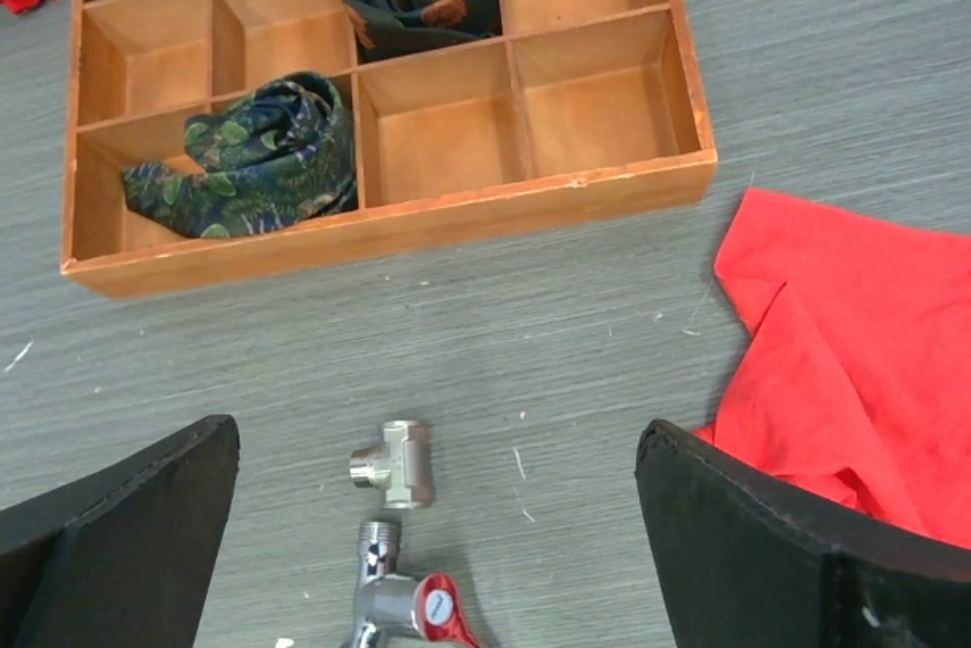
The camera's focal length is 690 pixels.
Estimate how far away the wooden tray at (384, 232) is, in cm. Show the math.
Real span ≈ 34.2 cm
Opposite edges: (66, 144), (697, 58)
Span in pixels = √((697 - 66)² + (144 - 58)²) = 637 px
Distance from the camera = focal length × real span / span in pixels = 690 × 34.2 / 637 = 37.0 cm
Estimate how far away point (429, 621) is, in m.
0.297
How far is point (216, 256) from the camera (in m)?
0.370
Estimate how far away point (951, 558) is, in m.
0.074
